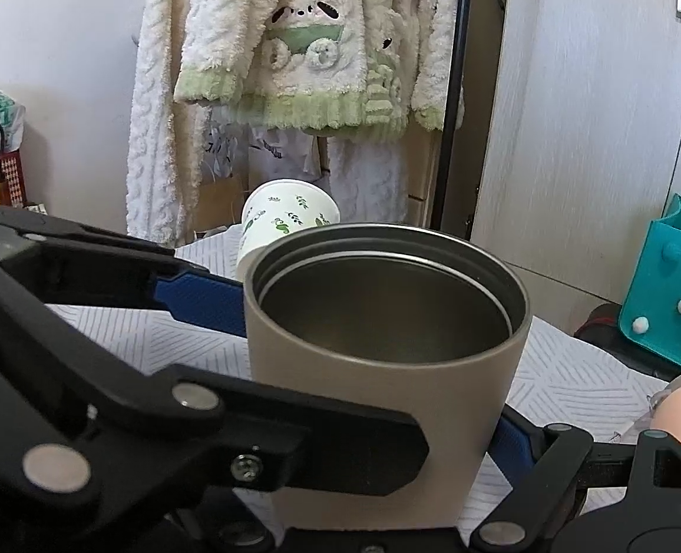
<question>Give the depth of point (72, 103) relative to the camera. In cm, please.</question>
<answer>approx. 104.2 cm</answer>
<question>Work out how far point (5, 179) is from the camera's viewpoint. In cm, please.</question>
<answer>approx. 79.8 cm</answer>
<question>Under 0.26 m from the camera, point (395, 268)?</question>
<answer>yes</answer>
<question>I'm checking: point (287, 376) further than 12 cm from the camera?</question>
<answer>no</answer>
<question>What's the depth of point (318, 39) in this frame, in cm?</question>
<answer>approx. 55.8 cm</answer>
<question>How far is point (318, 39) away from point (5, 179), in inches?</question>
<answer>approx. 31.6 in</answer>
